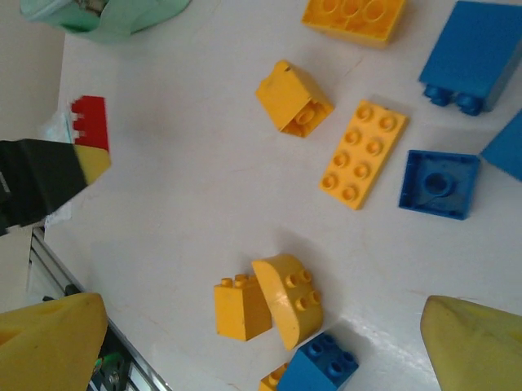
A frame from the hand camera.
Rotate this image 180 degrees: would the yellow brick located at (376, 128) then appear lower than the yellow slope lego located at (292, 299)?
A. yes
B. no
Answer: A
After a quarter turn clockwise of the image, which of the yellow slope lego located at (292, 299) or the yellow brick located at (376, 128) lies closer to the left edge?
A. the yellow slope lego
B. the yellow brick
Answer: A
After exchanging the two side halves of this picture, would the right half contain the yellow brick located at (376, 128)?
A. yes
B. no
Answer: B
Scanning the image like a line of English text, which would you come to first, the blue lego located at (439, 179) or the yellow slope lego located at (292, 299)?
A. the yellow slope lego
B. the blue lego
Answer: A
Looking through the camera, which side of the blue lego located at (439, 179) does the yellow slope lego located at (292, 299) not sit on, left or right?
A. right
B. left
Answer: A
